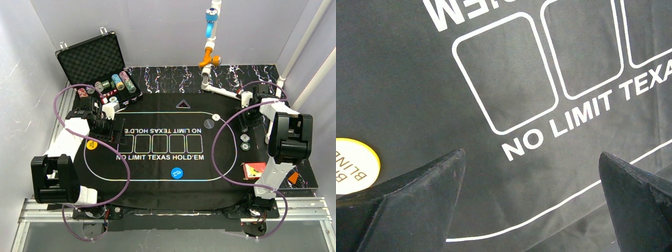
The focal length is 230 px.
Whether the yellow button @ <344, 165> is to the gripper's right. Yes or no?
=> no
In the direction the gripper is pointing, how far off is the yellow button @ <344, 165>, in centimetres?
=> roughly 1.0 centimetres
